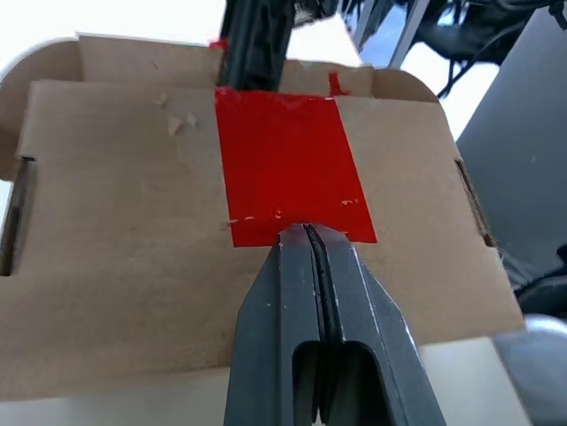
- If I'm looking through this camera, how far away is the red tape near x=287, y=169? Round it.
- Looks like 5 inches.
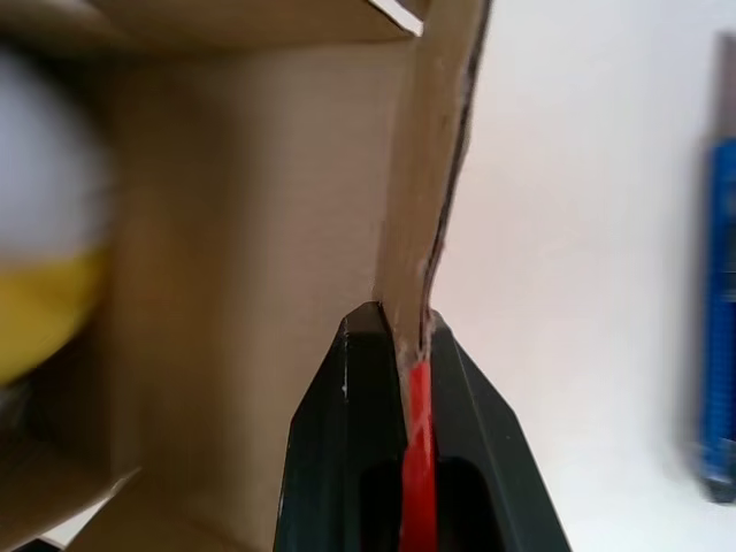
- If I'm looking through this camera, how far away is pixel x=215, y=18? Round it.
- Looks like 5 inches.
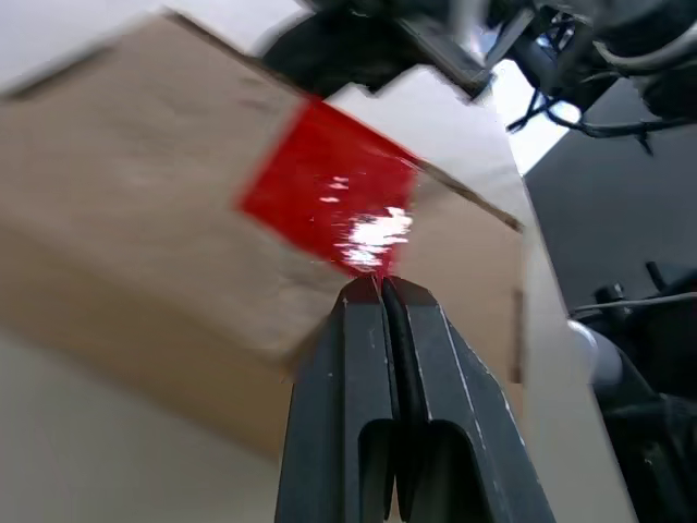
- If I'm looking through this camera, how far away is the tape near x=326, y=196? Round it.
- Looks like 5 inches.
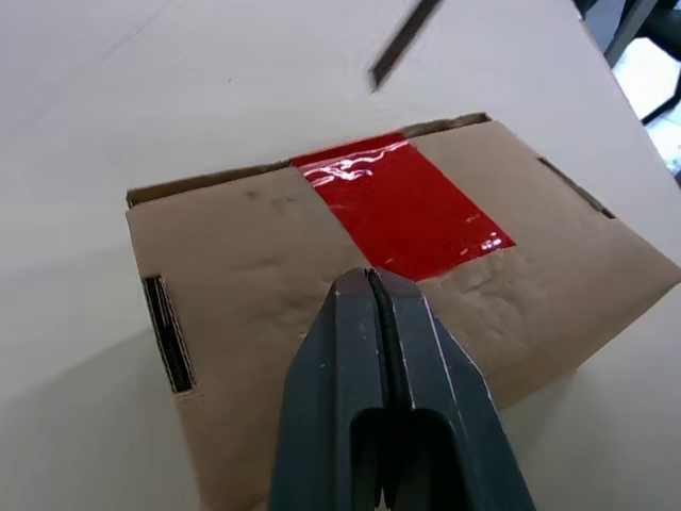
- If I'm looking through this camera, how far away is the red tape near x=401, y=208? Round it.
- Looks like 5 inches.
